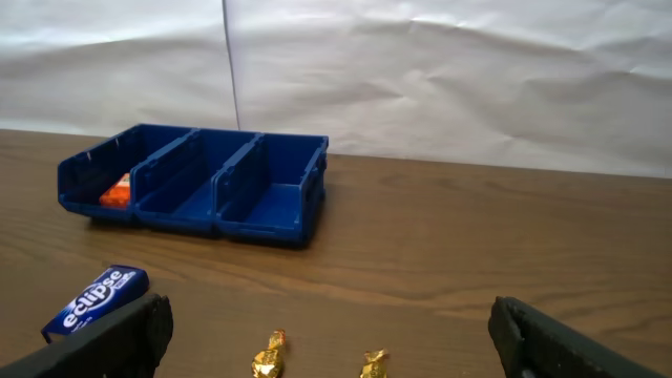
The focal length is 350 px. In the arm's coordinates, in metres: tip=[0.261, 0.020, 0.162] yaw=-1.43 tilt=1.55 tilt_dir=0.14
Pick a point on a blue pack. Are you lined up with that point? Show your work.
Blue pack: at (95, 299)
Going straight down, the gripper lands: below the picture
Error right in the picture ≈ -0.201 m
Error up in the picture ≈ 0.127 m
Picture right, in the arm's axes = (cos(yaw), sin(yaw)) = (cos(-1.43), sin(-1.43)) = (0.140, -0.990)
Picture up, in the arm's axes = (-sin(yaw), cos(yaw)) = (0.990, 0.140)
Move = error right * picture right + error up * picture up = -0.201 * (0.140, -0.990) + 0.127 * (0.990, 0.140) = (0.098, 0.217) m
Goal = tip + move = (0.261, 0.020) + (0.098, 0.217) = (0.359, 0.237) m
Distance to move = sqrt(0.098^2 + 0.217^2) = 0.238 m
Lined up (within 0.02 m)? 0.238 >= 0.02, so no
